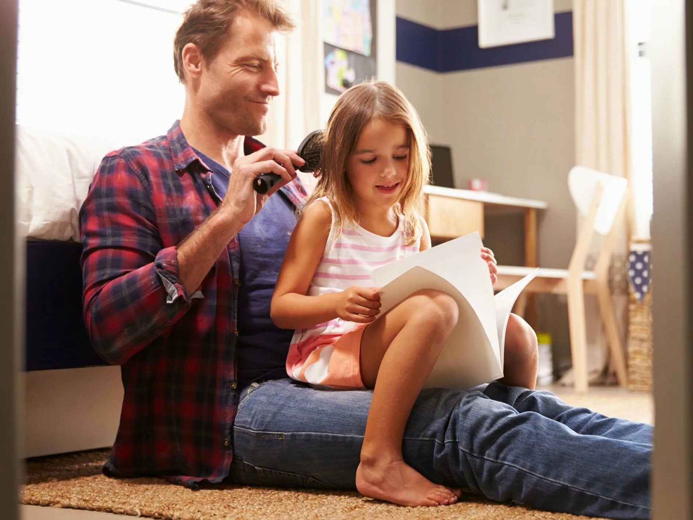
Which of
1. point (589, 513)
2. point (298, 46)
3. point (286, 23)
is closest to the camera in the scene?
point (589, 513)

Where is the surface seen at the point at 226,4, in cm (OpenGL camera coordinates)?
(-21, 45, -150)

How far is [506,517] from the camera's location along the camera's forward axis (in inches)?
39.6

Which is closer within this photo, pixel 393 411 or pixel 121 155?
pixel 393 411

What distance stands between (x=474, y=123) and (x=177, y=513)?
10.7 ft

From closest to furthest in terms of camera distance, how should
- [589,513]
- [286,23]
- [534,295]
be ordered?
[589,513]
[286,23]
[534,295]

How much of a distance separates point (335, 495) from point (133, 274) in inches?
17.2

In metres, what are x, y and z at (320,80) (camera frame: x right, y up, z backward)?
(-0.09, 0.65, -3.03)

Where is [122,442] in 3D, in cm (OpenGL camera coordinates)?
(-35, -29, -134)

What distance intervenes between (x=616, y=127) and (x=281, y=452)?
2.72 metres

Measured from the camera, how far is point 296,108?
9.67ft

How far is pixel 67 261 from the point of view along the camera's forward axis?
1458 mm

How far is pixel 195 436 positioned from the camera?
132 centimetres

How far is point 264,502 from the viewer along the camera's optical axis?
1161 millimetres

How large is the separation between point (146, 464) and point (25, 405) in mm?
404

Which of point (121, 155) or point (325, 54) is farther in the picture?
point (325, 54)

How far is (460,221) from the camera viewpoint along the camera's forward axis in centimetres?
312

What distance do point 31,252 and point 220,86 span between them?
0.43m

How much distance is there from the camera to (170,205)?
138cm

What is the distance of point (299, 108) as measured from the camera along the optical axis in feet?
9.71

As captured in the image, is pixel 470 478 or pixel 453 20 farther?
pixel 453 20

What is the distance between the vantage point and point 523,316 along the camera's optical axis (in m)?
3.63

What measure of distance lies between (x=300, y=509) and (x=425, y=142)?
0.66m
